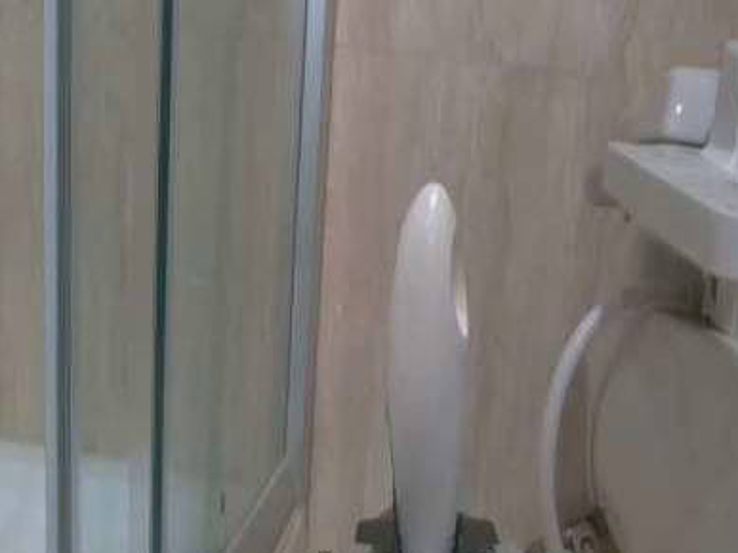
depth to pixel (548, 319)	0.79 m.
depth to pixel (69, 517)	0.42 m.
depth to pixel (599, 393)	0.64 m.
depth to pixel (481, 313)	0.79 m.
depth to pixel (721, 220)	0.29 m.
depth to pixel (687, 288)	0.54 m.
